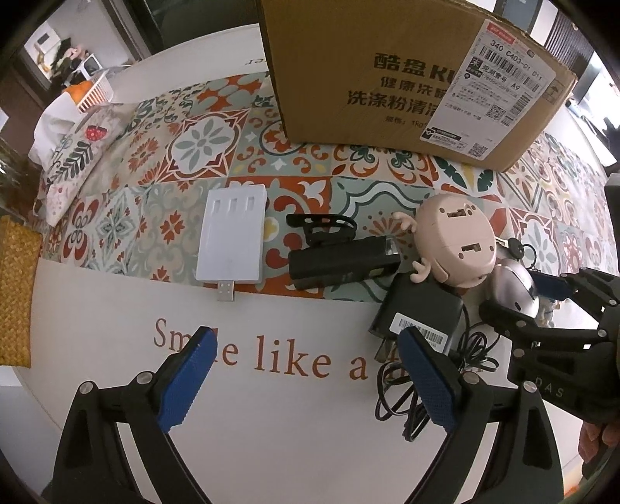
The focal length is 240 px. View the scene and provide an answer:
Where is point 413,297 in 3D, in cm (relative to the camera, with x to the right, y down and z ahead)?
(6.5, 2.0, 13.4)

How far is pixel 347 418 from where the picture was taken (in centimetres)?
14.4

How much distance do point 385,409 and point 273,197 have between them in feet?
0.592

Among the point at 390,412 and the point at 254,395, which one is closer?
the point at 390,412

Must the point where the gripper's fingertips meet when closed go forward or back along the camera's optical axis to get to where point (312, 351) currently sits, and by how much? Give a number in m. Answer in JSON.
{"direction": "forward", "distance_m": 0.028}

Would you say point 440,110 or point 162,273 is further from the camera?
point 162,273

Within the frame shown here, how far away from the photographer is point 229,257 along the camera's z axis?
162 millimetres

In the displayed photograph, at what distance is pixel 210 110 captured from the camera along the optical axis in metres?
0.231

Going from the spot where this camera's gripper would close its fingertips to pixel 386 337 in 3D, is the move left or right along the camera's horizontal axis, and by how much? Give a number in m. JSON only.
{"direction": "right", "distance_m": 0.047}

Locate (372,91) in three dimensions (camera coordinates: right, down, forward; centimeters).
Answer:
(4.7, -12.3, 13.4)

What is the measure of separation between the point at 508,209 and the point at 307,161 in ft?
0.687

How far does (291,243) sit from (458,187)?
6.47 inches

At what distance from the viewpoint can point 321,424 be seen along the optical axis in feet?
0.472

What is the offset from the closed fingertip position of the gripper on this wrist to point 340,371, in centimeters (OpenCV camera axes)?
(2.3, 4.0, 2.3)

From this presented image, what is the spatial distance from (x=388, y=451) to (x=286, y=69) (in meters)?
0.287

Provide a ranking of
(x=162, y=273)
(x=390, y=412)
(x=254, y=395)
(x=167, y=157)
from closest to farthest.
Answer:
(x=390, y=412), (x=254, y=395), (x=162, y=273), (x=167, y=157)

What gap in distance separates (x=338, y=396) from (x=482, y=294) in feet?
0.460

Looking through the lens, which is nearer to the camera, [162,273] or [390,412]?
[390,412]

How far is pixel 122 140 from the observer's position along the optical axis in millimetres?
243

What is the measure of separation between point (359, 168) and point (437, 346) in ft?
0.499

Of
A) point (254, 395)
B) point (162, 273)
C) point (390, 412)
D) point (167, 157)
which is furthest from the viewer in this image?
point (167, 157)

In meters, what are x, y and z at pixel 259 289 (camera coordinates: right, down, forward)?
(-0.035, 0.019, 0.172)

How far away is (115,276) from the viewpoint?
185 mm

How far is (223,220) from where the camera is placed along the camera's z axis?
0.557ft

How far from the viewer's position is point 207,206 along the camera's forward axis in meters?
0.174

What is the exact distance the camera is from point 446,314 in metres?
0.128

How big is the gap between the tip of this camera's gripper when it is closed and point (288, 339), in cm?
3.8
